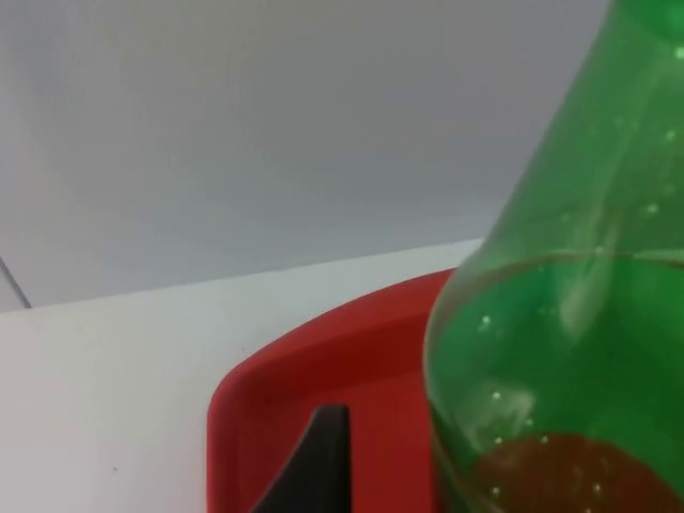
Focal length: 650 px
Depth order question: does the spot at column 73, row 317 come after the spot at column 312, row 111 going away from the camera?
Yep
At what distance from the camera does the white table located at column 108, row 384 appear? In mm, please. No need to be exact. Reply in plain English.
It's about 311 mm away.
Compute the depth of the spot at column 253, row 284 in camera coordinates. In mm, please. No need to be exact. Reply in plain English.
351 mm from the camera.
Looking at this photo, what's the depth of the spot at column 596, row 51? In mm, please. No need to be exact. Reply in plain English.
The depth is 298 mm.
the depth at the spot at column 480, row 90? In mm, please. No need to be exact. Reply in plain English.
I'd say 301 mm.
